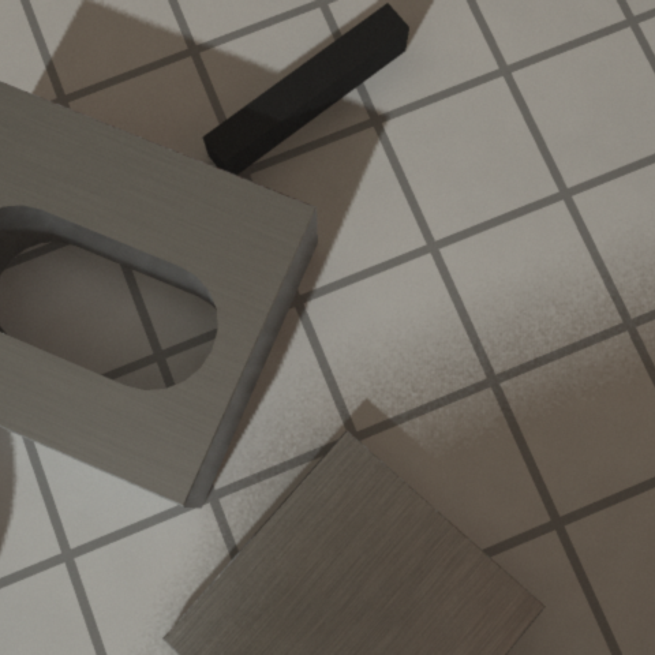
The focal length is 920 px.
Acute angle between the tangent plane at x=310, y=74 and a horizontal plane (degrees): 0°
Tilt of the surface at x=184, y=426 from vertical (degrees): 90°
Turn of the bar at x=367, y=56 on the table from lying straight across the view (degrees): 38°
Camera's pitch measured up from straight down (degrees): 12°
